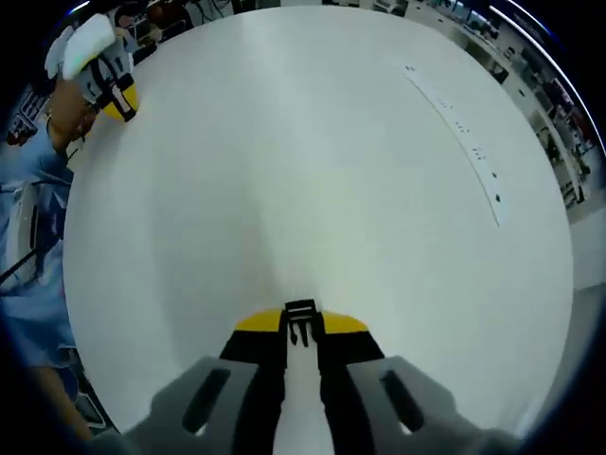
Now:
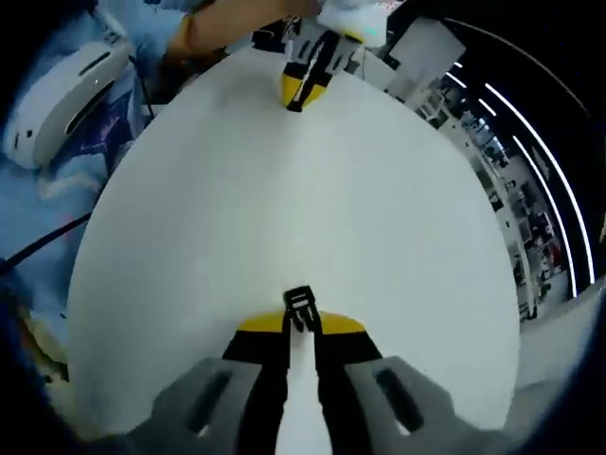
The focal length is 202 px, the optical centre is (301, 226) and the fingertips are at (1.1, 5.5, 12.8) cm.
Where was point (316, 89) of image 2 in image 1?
[128, 93]
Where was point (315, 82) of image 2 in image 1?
[123, 89]
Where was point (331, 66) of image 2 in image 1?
[119, 70]
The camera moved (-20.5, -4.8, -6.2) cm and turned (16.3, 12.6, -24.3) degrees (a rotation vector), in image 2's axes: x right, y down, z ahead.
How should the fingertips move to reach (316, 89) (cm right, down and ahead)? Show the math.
In image 1: (128, 93)
Lens distortion: too large to triangulate
Depth by eye: about 22.3 cm
Right of the camera: about 2.0 cm
Down from the camera: about -18.2 cm
Offset = (right, down, depth) - fingertips = (2.0, -18.2, 22.3) - (1.1, 5.5, 12.8) = (0.9, -23.7, 9.5) cm
Would the fingertips close on that exact spot? no
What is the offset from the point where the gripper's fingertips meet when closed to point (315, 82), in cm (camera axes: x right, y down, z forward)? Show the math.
In image 1: (123, 89)
Lens distortion: too large to triangulate
Depth by eye: about 21.5 cm
Right of the camera: about 1.9 cm
Down from the camera: about -18.8 cm
Offset = (right, down, depth) - fingertips = (1.9, -18.8, 21.5) - (1.1, 5.5, 12.8) = (0.8, -24.3, 8.7) cm
Would the fingertips close on that exact spot? no
